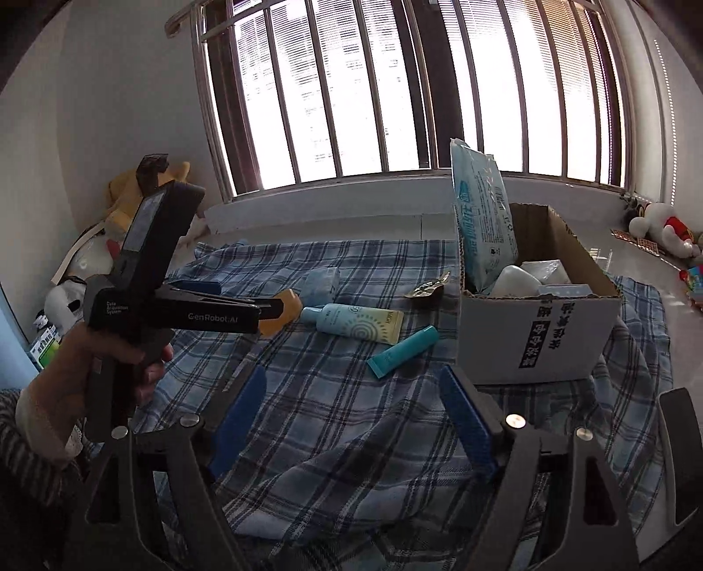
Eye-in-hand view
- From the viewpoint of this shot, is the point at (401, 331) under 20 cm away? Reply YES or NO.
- NO
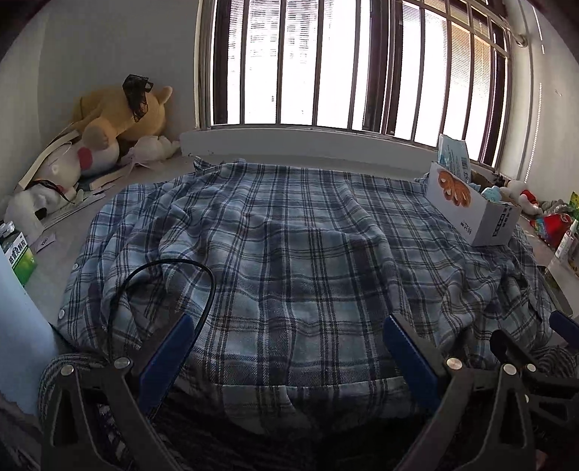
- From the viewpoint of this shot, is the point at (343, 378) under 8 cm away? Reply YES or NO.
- NO
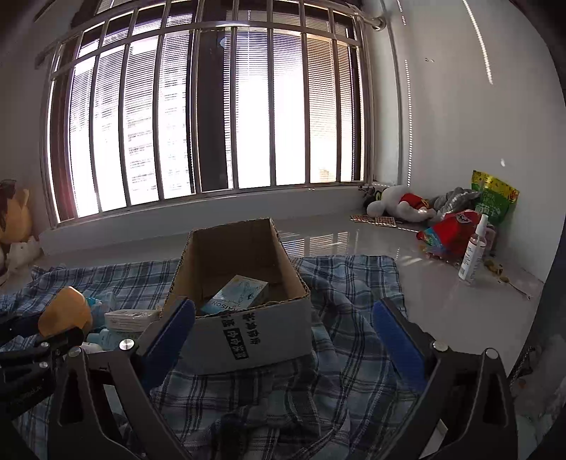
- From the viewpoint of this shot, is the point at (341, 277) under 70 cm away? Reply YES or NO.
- YES
